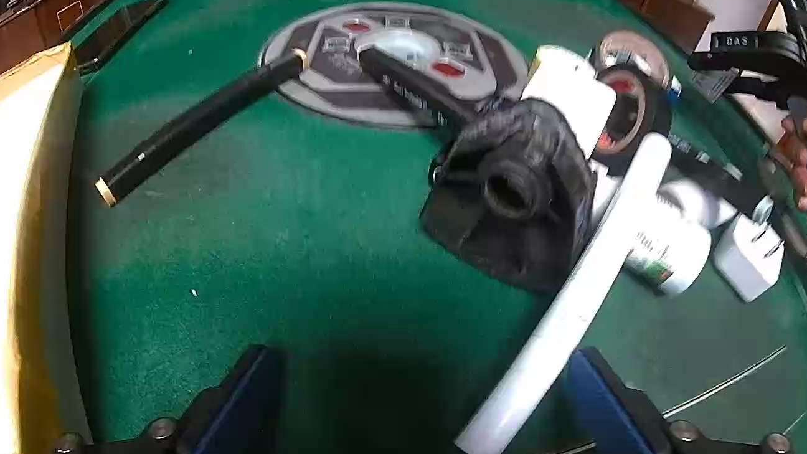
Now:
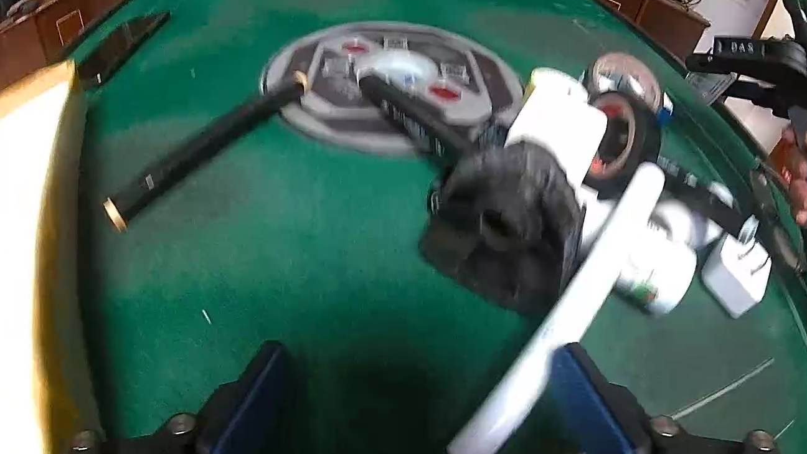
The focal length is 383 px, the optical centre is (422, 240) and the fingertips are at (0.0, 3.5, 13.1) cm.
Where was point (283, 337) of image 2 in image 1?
[276, 324]
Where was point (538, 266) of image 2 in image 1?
[546, 238]
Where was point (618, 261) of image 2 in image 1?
[629, 236]
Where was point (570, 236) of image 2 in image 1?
[582, 205]
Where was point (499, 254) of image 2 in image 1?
[505, 225]
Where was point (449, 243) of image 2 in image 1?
[452, 215]
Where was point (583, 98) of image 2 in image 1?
[590, 74]
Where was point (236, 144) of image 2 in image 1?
[234, 119]
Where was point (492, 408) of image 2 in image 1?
[502, 399]
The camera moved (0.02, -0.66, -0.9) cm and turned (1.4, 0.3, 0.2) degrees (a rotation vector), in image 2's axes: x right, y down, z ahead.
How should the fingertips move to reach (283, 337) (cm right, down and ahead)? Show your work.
In image 1: (276, 324)
Lens distortion: too large to triangulate
Depth by eye ≈ 13.6 cm
Right of the camera ≈ -5.3 cm
Down from the camera ≈ 3.7 cm
Offset = (right, down, depth) - fingertips = (-5.3, 3.7, 13.6) - (0.0, 3.5, 13.1) = (-5.3, 0.2, 0.5) cm
Between the fingers? no
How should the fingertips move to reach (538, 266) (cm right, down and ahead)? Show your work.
In image 1: (546, 238)
Lens distortion: too large to triangulate
Depth by eye ≈ 13.3 cm
Right of the camera ≈ 4.2 cm
Down from the camera ≈ 0.9 cm
Offset = (right, down, depth) - fingertips = (4.2, 0.9, 13.3) - (0.0, 3.5, 13.1) = (4.2, -2.6, 0.2) cm
Between the fingers? no
